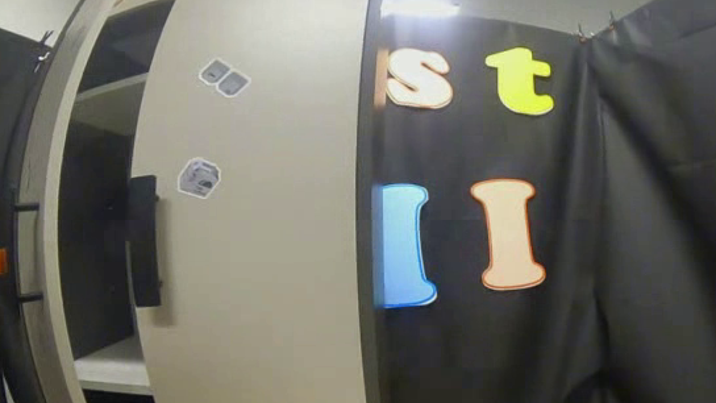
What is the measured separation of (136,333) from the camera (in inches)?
29.85

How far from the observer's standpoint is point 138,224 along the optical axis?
38.2 cm

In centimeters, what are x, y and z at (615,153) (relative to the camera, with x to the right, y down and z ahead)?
(65.9, -18.2, 96.4)

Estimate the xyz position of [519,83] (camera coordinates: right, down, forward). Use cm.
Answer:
(42.6, -40.2, 110.1)

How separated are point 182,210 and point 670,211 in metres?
0.909

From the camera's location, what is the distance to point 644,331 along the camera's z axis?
0.740 m

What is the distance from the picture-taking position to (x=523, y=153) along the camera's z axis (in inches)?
40.75

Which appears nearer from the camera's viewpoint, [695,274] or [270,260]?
[270,260]

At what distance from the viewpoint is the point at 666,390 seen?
621 millimetres

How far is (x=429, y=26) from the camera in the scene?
45.29 inches

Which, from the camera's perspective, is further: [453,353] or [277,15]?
[453,353]

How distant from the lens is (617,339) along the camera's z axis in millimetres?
824

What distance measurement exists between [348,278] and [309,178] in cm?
11.9

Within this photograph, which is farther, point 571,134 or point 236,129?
point 571,134

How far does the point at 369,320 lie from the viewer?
1.338 ft

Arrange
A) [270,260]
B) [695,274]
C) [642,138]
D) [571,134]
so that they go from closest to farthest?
[270,260] < [695,274] < [642,138] < [571,134]

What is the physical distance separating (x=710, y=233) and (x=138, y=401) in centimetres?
120.8

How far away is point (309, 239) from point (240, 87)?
0.201 metres

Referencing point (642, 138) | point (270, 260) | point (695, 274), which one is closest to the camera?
point (270, 260)

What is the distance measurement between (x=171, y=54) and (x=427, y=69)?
785mm

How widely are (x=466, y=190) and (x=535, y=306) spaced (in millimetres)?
370

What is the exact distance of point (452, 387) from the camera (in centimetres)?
87.9

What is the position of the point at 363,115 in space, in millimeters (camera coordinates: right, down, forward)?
(3, -102, 430)
